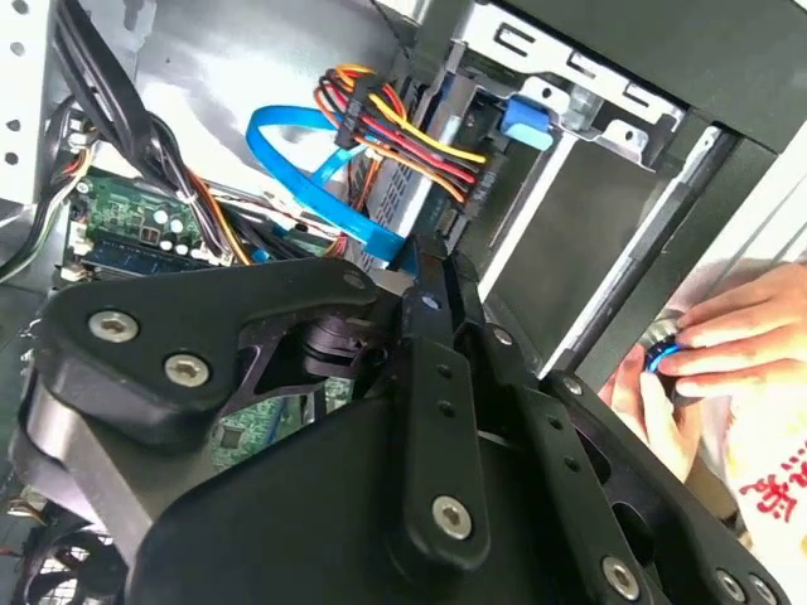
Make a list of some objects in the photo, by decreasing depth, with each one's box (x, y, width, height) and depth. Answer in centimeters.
1. green circuit board: [212, 378, 140, 93]; 40.3 cm
2. black computer fan: [14, 509, 113, 96]; 31.9 cm
3. green circuit board: [78, 174, 124, 74]; 29.3 cm
4. black cable bundle: [0, 96, 74, 188]; 28.8 cm
5. black cable bundle: [223, 207, 91, 53]; 26.6 cm
6. black cable bundle: [55, 0, 172, 255]; 16.4 cm
7. blue plastic clip: [501, 97, 53, 54]; 16.4 cm

